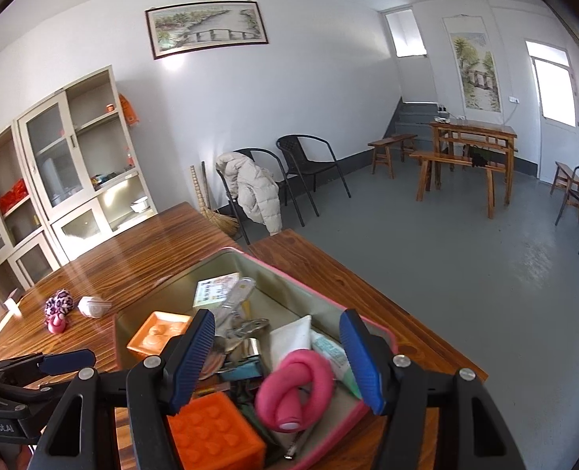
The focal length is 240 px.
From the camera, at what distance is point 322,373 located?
13.8cm

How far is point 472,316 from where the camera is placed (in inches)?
36.51

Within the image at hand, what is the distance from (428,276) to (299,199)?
1692 mm

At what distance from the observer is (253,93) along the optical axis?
6.931 ft

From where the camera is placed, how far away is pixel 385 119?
3388 mm

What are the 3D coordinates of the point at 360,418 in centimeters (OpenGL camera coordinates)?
(5.4, -13.0, -13.4)

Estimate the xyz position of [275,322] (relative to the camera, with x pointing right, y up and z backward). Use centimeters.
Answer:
(-1.5, -9.2, -24.7)

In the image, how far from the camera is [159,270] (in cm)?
41.3

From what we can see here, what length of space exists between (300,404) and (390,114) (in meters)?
4.292

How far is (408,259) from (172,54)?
8.199ft

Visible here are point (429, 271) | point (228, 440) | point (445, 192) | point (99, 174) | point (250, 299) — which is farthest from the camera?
point (445, 192)

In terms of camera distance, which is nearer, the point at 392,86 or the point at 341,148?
the point at 341,148

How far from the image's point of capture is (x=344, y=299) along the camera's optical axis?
67.5cm

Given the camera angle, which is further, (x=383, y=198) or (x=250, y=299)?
(x=383, y=198)

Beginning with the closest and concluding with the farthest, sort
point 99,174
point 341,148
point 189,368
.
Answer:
point 189,368 → point 99,174 → point 341,148

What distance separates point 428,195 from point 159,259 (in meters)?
2.463

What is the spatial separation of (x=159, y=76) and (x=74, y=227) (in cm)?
140.8

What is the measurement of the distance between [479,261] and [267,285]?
159.0 cm

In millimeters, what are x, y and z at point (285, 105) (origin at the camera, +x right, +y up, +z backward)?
(-23, 1391, -2357)

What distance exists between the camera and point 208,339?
0.309 feet

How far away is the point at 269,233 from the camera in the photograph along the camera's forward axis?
201.2 centimetres

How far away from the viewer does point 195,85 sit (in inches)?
69.62

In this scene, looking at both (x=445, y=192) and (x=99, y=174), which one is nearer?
(x=99, y=174)
